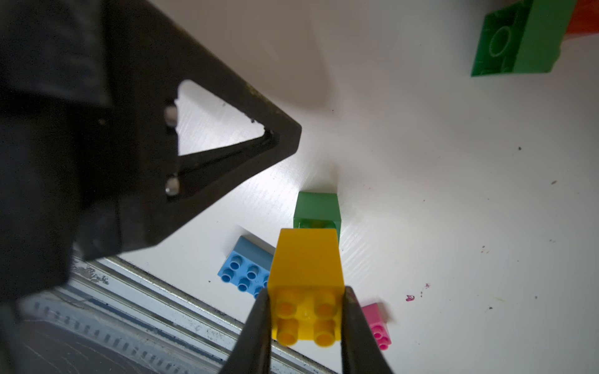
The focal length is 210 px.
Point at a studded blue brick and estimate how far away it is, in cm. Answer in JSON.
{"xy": [244, 271], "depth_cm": 18.1}
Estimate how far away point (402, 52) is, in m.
0.135
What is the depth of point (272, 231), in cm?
18.5
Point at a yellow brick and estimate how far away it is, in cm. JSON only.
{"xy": [306, 286], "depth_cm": 8.4}
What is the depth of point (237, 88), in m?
0.073
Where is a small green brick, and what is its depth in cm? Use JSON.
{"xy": [317, 207], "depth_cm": 15.1}
